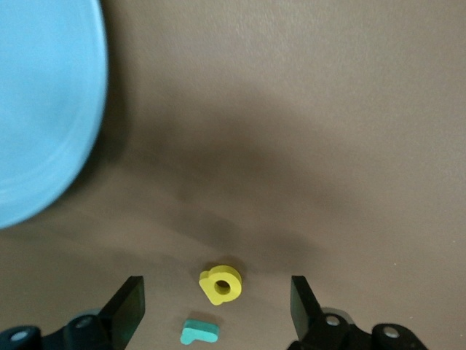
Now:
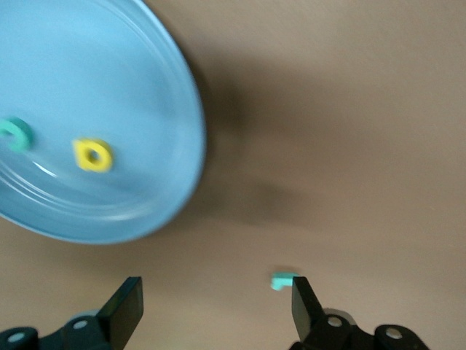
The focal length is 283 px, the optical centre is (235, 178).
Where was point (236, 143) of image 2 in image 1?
[156, 126]
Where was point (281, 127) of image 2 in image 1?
[218, 116]
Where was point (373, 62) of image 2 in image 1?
[344, 54]
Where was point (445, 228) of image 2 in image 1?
[404, 293]
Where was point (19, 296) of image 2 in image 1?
out of view
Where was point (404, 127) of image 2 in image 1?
[371, 149]
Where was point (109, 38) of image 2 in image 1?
out of view
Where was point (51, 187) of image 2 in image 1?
out of view
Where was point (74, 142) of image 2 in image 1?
out of view
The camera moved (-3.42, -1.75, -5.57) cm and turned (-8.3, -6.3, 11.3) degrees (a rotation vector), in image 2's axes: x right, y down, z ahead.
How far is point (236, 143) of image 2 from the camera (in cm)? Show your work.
Match in image 1: (156, 126)
Lens distortion: small
With the camera's turn undone = (156, 126) rotated by (8.3, 6.3, -11.3) degrees = (174, 98)
Shift in x = 174 - 236 = -62 px
Pixels from centre = 174 - 235 = -61 px
Depth = (focal length * move right - pixels from centre * move ahead) / shift = (283 * (-3.42) - (-61) * (-5.57)) / (-62) = (-967.86 - 339.77) / (-62) = -1307.63 / (-62) = 21.1 cm
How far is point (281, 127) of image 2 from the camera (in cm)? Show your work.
Match in image 1: (218, 116)
Lens distortion: small
With the camera's turn undone = (218, 116) rotated by (8.3, 6.3, -11.3) degrees = (232, 73)
Shift in y = 73 - 127 = -54 px
Pixels from centre = 73 - 178 = -105 px
Depth = (focal length * move down - pixels from centre * move ahead) / shift = (283 * (-1.75) - (-105) * (-5.57)) / (-54) = (-495.25 - 584.85) / (-54) = -1080.1 / (-54) = 20.0 cm
